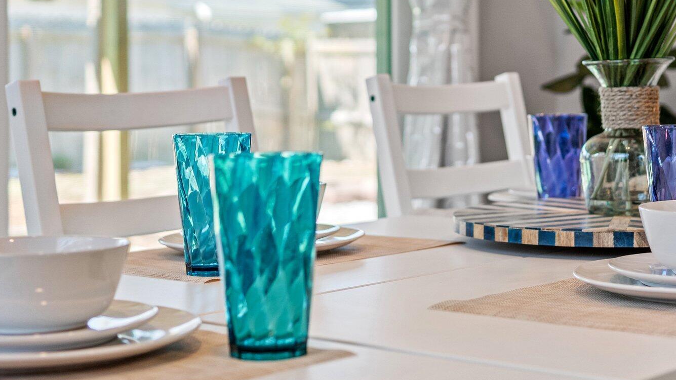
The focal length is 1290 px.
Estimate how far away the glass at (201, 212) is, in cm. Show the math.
Edge pixels: (214, 132), (213, 276)
Actual size ≈ 16.6 cm
Apparent size = √((214 − 213)² + (276 − 132)²) = 144 px
Distance from the camera = focal length × actual size ÷ apparent size = 1290 × 16.6 ÷ 144 = 148.7 cm
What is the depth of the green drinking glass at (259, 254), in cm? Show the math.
Edge pixels: (266, 152), (266, 359)
Actual size ≈ 16.8 cm
Apparent size = 359 − 152 = 207 px
Distance from the camera = focal length × actual size ÷ apparent size = 1290 × 16.8 ÷ 207 = 104.7 cm
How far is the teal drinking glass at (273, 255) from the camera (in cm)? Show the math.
Edge pixels: (265, 152), (265, 360)
Actual size ≈ 16.9 cm
Apparent size = 360 − 152 = 208 px
Distance from the camera = focal length × actual size ÷ apparent size = 1290 × 16.9 ÷ 208 = 104.8 cm
